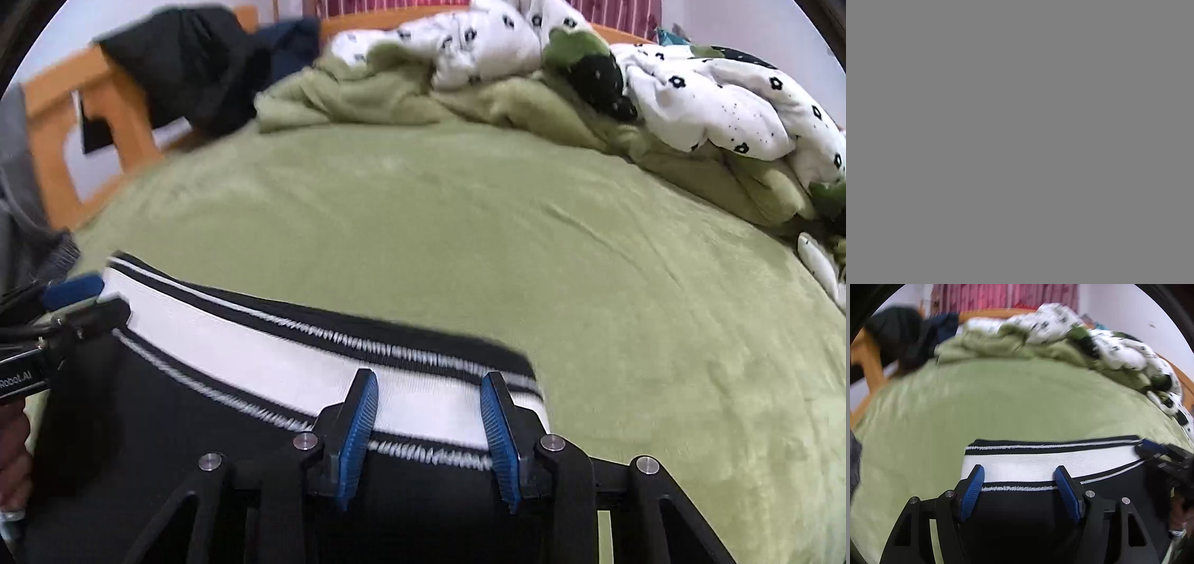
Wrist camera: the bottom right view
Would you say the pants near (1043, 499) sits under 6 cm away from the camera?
No.
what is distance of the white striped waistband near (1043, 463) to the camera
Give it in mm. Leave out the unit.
135
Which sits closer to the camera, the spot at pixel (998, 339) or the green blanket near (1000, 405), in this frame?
green blanket near (1000, 405)
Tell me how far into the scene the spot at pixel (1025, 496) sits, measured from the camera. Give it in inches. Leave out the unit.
4.4
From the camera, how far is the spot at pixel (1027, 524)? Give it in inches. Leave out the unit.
3.8
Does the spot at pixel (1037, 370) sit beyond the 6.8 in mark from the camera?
Yes.
